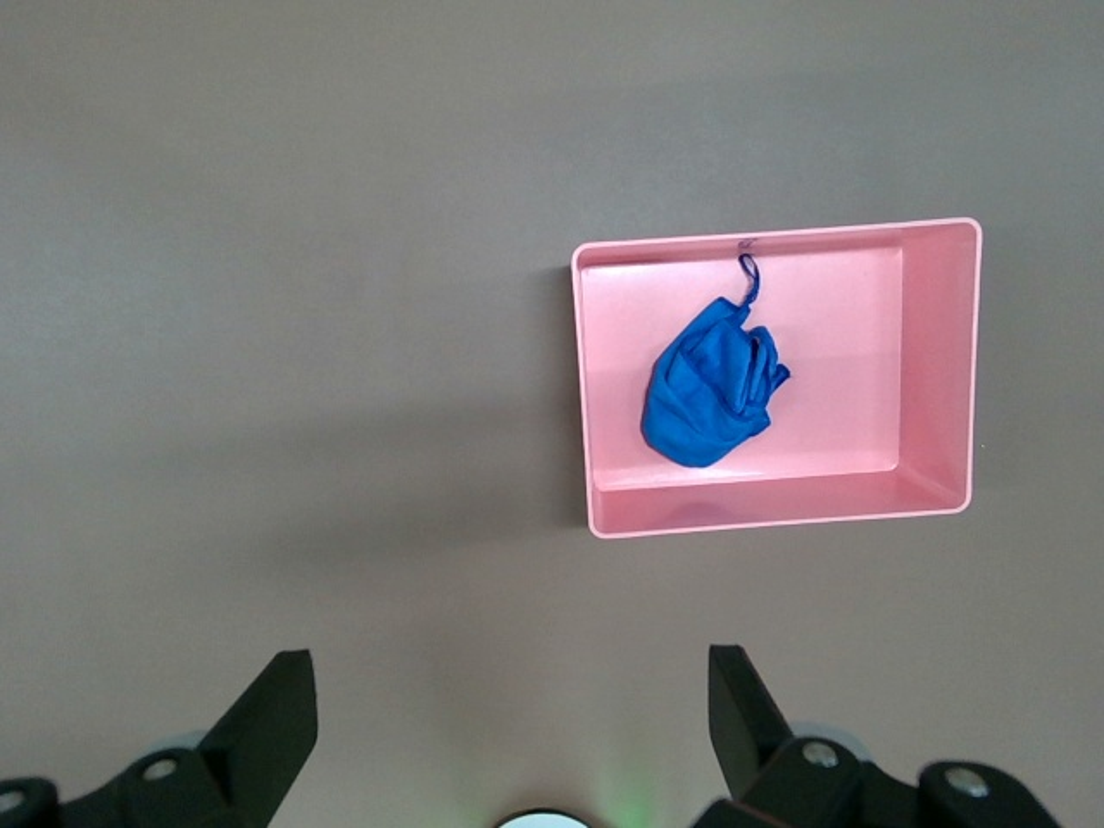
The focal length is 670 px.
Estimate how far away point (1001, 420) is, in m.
0.638
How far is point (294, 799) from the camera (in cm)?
71.7
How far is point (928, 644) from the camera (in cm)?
68.2
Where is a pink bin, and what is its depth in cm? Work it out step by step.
Location: (868, 309)
Edges: (582, 391), (976, 365)
Size in the image = √((976 − 582)² + (391 − 365)²) = 395 px
True size ≈ 33.1 cm
Depth = focal length × true size / size in the image = 670 × 33.1 / 395 = 56.1 cm
